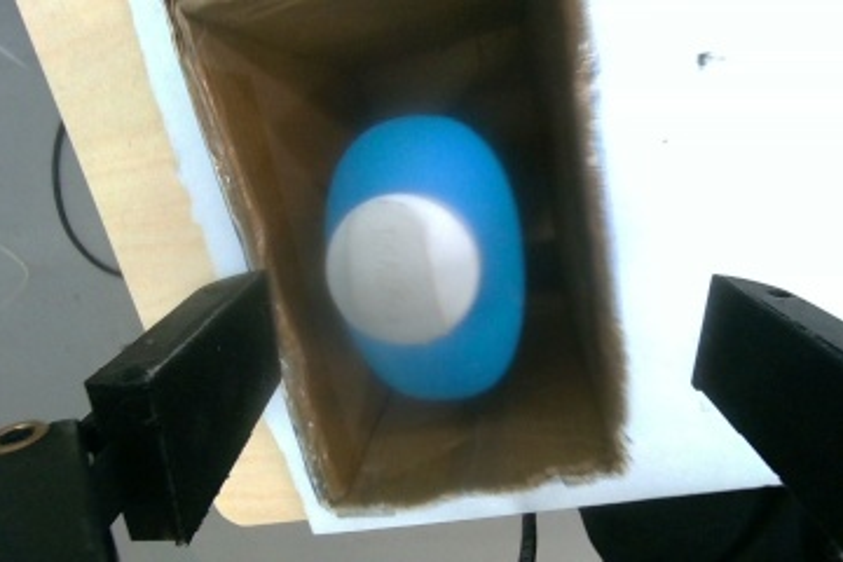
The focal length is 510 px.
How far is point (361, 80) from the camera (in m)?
0.279
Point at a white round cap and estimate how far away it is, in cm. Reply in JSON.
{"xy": [403, 258], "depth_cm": 10.1}
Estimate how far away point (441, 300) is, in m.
0.105
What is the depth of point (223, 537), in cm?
131.8
